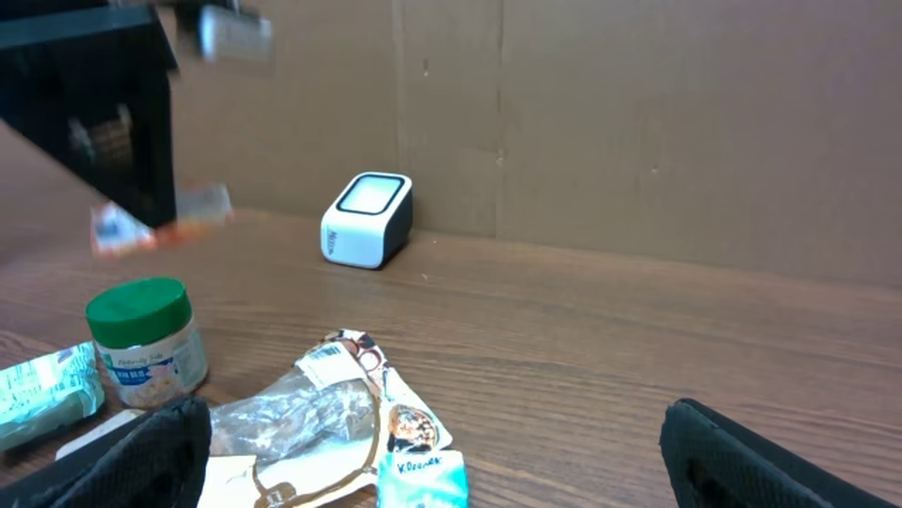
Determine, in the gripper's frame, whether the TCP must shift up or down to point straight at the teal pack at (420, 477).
Down.

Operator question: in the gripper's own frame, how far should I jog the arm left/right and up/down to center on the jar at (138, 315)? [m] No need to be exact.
Left: 0.22 meters; down: 0.11 meters.

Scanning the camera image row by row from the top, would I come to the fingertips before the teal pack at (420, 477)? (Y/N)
Y.

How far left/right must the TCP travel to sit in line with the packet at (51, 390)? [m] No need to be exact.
Left: 0.30 meters.

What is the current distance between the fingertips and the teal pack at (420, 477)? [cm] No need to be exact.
Around 20 centimeters.

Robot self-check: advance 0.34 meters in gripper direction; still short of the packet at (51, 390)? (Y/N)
N.

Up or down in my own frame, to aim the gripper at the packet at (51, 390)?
Down.

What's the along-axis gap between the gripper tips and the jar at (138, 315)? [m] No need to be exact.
Around 0.21 meters.

